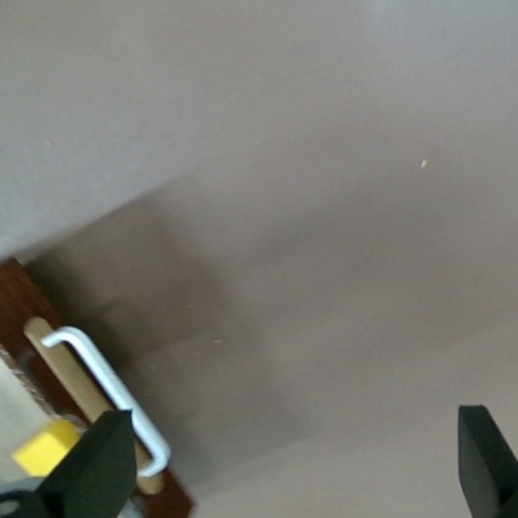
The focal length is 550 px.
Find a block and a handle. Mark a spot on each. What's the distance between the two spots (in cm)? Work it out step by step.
Block: at (48, 447), depth ~ 50.6 cm
Handle: at (111, 388), depth ~ 50.5 cm
Offset across the image ~ 8.2 cm
Depth offset = 50.6 - 50.5 = 0.1 cm
Straight-line distance = sqrt(offset across the image**2 + depth offset**2) = sqrt(8.2**2 + 0.1**2) = 8.2 cm
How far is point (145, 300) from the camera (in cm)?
64.2
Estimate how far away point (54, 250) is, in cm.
63.6
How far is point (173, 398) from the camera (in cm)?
68.0
